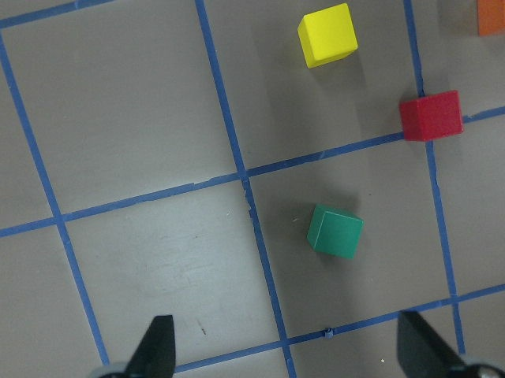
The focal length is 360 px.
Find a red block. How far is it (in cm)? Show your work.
Position in the image: (430, 117)
Opposite edges: (427, 96), (436, 137)
Size in pixels = √((436 - 427)² + (137 - 96)²) = 42 px
Real size ≈ 4.9 cm
Distance from the camera = focal length × real size / size in pixels = 360 × 4.9 / 42 = 42.0 cm
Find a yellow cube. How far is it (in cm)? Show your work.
Position in the image: (327, 33)
Opposite edges: (301, 43), (353, 28)
Size in pixels = √((353 - 301)² + (43 - 28)²) = 54 px
Real size ≈ 5.9 cm
Distance from the camera = focal length × real size / size in pixels = 360 × 5.9 / 54 = 39.3 cm
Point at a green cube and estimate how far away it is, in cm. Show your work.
Position in the image: (334, 234)
Opposite edges: (310, 225), (358, 238)
Size in pixels = √((358 - 310)² + (238 - 225)²) = 50 px
Real size ≈ 6.1 cm
Distance from the camera = focal length × real size / size in pixels = 360 × 6.1 / 50 = 43.9 cm
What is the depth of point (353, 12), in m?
0.441
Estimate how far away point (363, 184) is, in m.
0.475
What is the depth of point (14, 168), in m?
0.450
